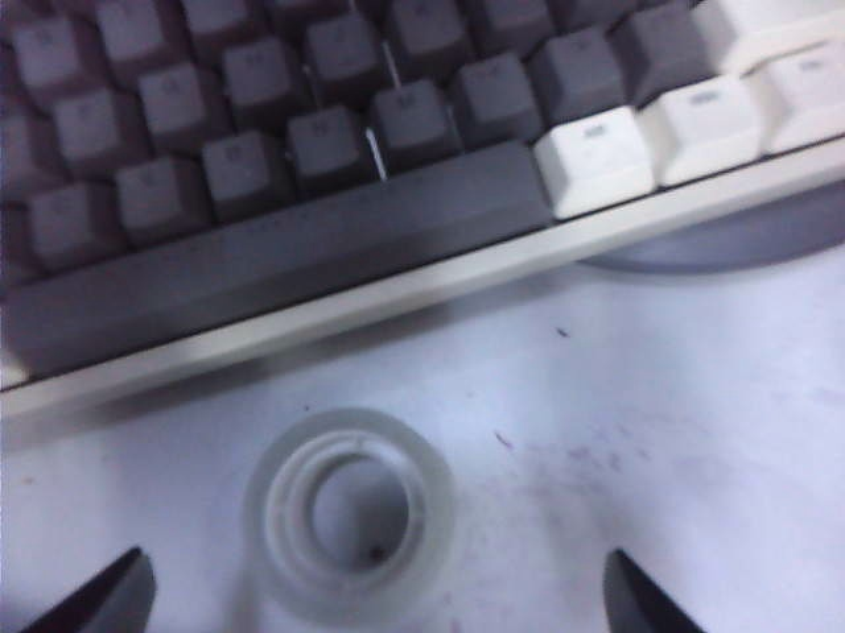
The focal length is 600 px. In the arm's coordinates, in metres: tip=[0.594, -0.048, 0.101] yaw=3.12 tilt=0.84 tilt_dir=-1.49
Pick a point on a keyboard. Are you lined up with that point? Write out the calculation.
Keyboard: at (244, 178)
Where the gripper would land, going straight down: (414, 548)
Gap right in the picture ≈ -0.032 m
Gap up in the picture ≈ 0.072 m
Picture right, in the arm's axes = (cos(yaw), sin(yaw)) = (cos(3.12), sin(3.12)) = (-1.000, 0.022)
Picture up, in the arm's axes = (-sin(yaw), cos(yaw)) = (-0.022, -1.000)
Move = gap right × picture right + gap up × picture up = -0.032 × (-1.000, 0.022) + 0.072 × (-0.022, -1.000) = (0.030, -0.073) m
Goal = tip + move = (0.594, -0.048) + (0.030, -0.073) = (0.624, -0.121) m
Length of the move = √(0.030² + (-0.073)²) = 0.079 m
Lined up (within 0.02 m)? 0.079 ≥ 0.02, so no
